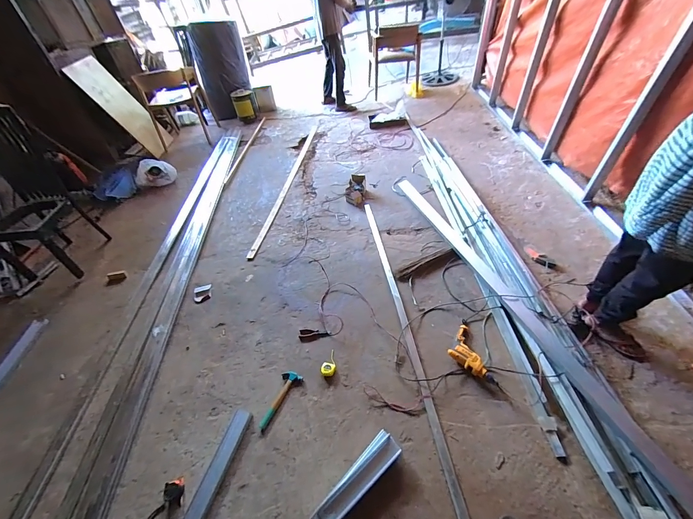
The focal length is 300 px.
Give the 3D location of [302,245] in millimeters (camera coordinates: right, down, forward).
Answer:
(-304, -95, 2088)

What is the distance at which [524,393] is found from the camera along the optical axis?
1326 millimetres

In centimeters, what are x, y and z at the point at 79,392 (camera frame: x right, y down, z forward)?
(-129.8, 64.5, 146.8)

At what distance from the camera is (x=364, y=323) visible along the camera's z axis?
1.618 m

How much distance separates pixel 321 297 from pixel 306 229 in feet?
2.056

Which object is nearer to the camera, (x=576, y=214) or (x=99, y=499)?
(x=99, y=499)

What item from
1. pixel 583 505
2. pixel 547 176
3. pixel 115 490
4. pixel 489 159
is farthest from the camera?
pixel 489 159

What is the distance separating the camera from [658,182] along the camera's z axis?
3.294 feet

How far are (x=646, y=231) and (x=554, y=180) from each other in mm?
1342

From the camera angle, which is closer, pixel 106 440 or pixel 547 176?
pixel 106 440

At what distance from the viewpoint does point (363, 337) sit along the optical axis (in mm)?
1565

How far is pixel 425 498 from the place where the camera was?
111.9cm

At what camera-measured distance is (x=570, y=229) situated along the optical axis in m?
1.941

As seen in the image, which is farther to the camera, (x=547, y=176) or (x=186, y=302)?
(x=547, y=176)

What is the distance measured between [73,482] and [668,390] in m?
2.488

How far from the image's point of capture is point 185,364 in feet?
5.107

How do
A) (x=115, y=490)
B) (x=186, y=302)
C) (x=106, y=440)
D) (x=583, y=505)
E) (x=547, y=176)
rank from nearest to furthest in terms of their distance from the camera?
(x=583, y=505), (x=115, y=490), (x=106, y=440), (x=186, y=302), (x=547, y=176)

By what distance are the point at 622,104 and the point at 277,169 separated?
2.364 meters

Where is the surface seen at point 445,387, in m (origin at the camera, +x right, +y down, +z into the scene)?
(0.455, 0.590, 1.388)

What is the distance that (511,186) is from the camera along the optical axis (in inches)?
88.26

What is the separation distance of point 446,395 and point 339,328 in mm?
605

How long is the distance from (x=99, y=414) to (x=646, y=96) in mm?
3022

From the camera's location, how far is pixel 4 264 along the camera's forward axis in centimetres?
197.1
